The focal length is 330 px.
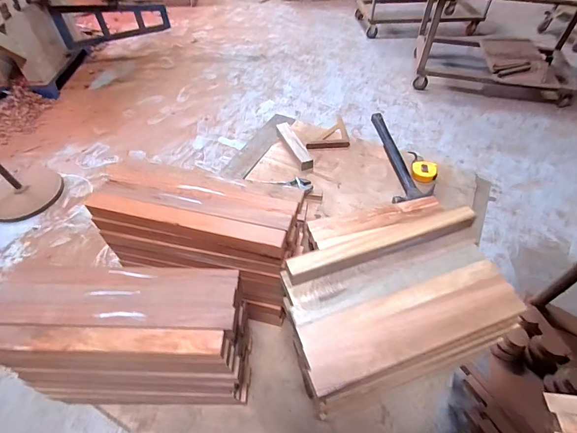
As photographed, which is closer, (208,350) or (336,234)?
(208,350)

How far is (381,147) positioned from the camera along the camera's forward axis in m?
1.040

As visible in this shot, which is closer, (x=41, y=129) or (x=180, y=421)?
(x=180, y=421)

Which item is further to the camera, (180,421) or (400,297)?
(180,421)

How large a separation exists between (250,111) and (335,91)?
2.292 feet

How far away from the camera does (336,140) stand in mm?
1077

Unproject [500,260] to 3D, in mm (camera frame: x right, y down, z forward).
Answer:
(1037, 213, 1610)

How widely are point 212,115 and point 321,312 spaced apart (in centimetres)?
217.5

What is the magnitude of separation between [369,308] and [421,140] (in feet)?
6.582

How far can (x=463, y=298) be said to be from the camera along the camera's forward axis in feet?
1.586

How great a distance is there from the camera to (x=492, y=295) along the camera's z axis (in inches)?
18.87

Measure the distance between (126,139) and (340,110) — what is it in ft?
4.986

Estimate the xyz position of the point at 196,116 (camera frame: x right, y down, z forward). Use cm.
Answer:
(-66.8, -72.1, 238.6)

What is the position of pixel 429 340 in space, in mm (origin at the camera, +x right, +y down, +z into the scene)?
(192, 169, 449)

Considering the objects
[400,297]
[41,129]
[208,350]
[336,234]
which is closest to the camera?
[208,350]

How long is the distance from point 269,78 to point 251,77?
0.495ft

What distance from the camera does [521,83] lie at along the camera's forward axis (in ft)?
7.527

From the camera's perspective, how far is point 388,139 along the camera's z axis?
3.469ft

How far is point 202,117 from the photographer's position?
94.25 inches

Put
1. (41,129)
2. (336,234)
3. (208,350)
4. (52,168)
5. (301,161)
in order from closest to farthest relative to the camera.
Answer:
1. (208,350)
2. (336,234)
3. (301,161)
4. (52,168)
5. (41,129)

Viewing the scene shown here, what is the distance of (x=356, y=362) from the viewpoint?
1.393 ft

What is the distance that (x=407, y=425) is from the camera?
57.5cm

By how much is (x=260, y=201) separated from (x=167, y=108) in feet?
7.464
